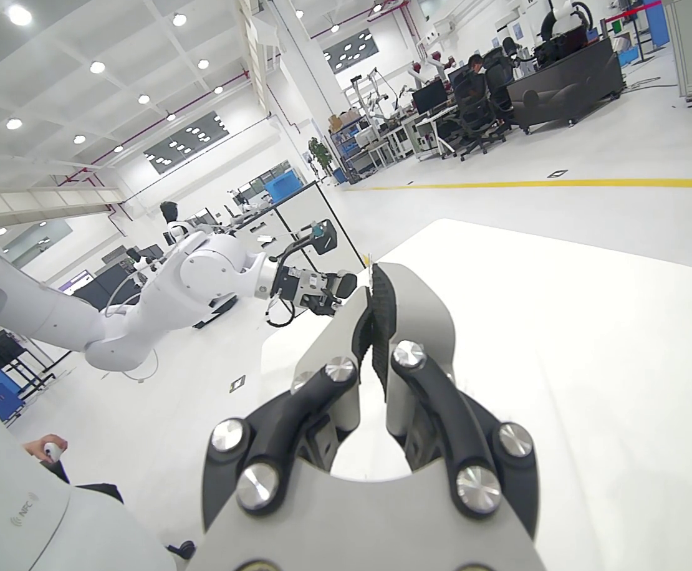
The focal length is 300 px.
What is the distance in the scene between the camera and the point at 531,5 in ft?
10.117

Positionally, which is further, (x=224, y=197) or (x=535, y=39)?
(x=224, y=197)

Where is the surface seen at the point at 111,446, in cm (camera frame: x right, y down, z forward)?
(-217.3, 149.6, 268.8)

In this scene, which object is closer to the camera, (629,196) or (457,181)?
(629,196)

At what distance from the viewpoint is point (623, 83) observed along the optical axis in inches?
121.25

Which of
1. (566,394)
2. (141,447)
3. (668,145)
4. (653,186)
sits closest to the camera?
(566,394)

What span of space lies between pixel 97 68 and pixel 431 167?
5.539m

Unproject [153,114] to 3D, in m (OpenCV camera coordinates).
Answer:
(-4.140, -3.706, 6.292)

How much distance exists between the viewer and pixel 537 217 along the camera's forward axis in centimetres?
196.2

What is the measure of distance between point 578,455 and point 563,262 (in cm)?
30.0

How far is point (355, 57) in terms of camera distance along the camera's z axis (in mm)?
6562

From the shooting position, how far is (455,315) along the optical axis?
1.542 feet

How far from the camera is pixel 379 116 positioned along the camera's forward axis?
6.186m

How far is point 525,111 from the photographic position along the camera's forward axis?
3.607 metres

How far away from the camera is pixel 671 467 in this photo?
185mm

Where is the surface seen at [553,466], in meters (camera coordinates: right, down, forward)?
(0.177, 0.154, 0.234)

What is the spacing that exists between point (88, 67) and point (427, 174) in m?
5.480

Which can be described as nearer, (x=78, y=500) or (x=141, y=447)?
(x=78, y=500)

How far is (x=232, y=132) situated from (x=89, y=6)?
348.2cm

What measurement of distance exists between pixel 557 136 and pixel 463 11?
203.46 inches

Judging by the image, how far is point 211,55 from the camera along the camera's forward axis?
18.553ft

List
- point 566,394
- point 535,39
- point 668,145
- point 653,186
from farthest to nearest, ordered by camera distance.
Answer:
1. point 535,39
2. point 668,145
3. point 653,186
4. point 566,394

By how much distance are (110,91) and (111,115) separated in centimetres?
79.4
